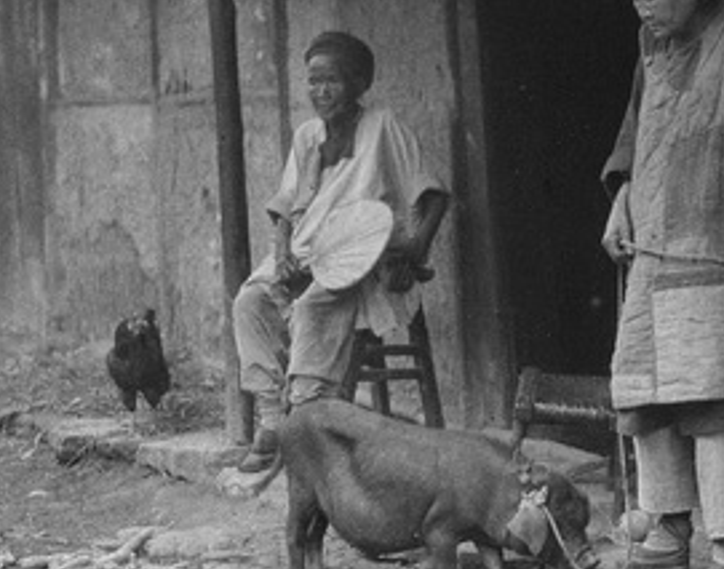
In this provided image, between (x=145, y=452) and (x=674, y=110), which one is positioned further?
(x=145, y=452)

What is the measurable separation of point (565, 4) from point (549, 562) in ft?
9.06

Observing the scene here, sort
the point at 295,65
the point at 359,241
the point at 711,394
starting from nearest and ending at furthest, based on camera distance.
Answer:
the point at 711,394, the point at 359,241, the point at 295,65

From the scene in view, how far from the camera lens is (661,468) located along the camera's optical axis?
234 inches

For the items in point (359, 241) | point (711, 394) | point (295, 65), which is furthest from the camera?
point (295, 65)

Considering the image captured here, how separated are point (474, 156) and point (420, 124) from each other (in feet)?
1.21

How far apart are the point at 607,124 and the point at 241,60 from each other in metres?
2.01

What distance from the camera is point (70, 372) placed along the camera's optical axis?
34.0 ft

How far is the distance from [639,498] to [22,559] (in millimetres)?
2174

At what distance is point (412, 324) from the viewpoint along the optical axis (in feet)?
24.7

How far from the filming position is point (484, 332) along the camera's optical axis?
807 centimetres

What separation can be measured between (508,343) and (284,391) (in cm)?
86

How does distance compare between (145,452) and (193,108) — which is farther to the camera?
(193,108)

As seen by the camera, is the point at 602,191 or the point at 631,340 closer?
the point at 631,340

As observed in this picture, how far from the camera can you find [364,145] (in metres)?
7.37

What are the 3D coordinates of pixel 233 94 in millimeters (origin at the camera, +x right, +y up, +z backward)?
(-468, 697, -8155)

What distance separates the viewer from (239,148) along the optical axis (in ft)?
26.8

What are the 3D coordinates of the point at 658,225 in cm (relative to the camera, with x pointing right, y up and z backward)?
(79, 16, -579)

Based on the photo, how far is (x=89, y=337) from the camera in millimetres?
11117

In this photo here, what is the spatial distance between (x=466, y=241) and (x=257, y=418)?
3.29 feet

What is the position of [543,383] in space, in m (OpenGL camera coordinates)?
(0.56, -0.30, -6.73)

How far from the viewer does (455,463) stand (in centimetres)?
591

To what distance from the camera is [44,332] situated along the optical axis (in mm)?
11630
